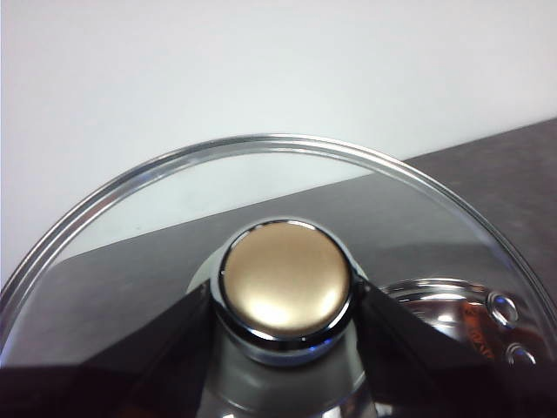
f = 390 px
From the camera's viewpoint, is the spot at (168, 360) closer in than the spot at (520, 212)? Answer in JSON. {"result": true}
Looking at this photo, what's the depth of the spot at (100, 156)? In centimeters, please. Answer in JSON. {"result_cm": 70.8}
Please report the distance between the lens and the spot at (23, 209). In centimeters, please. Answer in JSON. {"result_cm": 72.3}
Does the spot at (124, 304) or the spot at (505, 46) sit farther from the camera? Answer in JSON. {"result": "spot at (505, 46)"}
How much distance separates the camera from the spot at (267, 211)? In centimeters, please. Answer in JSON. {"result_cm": 82.2}
